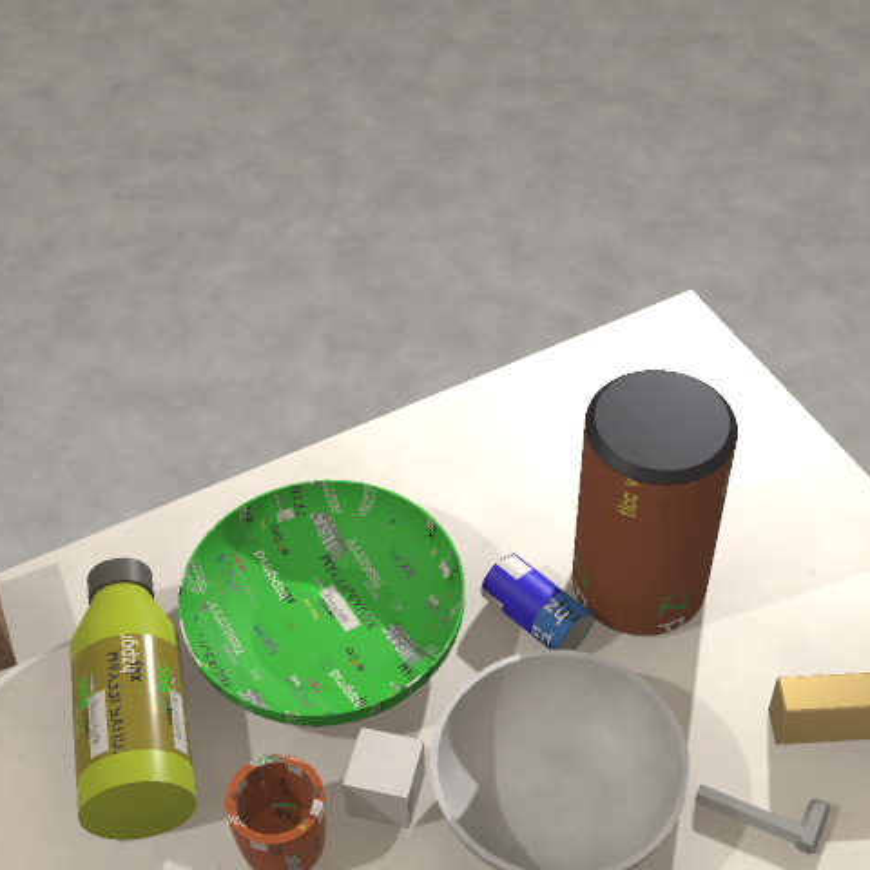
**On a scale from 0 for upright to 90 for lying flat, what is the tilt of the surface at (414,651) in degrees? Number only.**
65

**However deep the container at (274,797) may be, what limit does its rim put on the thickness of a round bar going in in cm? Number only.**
3.3

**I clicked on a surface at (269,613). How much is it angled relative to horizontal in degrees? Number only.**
0

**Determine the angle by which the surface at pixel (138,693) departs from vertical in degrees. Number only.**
73

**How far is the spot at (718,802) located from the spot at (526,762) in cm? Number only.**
8.6

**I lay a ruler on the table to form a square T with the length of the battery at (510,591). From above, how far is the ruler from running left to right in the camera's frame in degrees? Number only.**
44

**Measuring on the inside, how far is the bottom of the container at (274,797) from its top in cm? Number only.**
3.3

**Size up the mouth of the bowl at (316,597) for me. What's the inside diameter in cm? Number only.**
13.0

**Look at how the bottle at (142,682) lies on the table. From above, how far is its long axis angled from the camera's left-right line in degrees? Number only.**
79

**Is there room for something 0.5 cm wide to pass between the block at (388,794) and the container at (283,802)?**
yes

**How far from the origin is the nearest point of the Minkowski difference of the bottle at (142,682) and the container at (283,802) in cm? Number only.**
1.6

